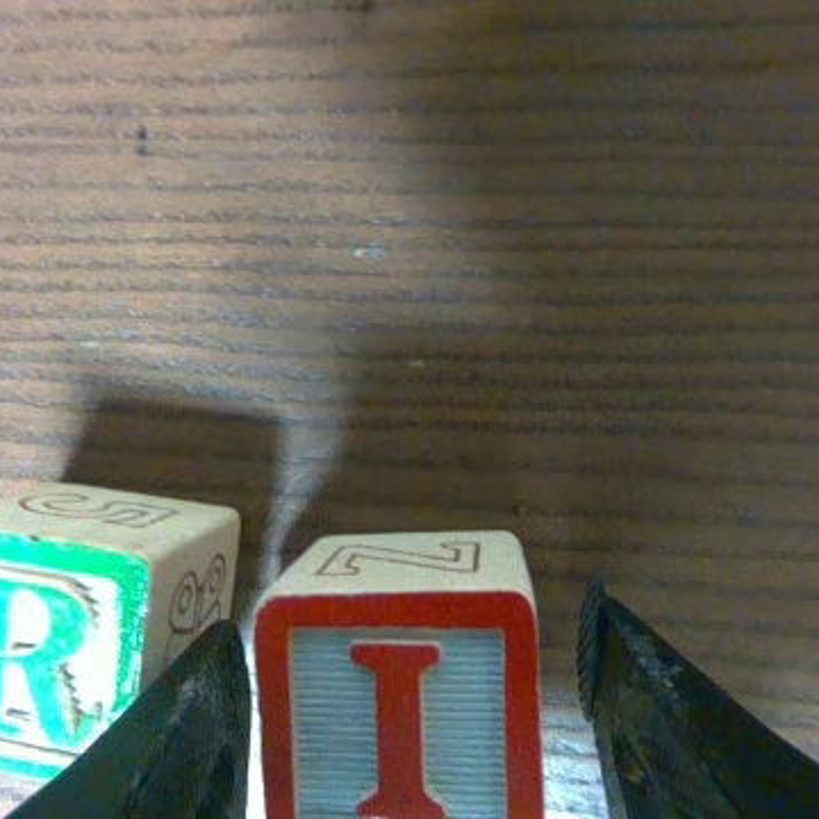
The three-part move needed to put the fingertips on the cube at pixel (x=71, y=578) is 3.6 cm to the left, 1.9 cm up and 0.5 cm back.
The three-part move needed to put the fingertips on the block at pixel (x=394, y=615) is 0.0 cm to the right, 1.8 cm up and 1.0 cm back.
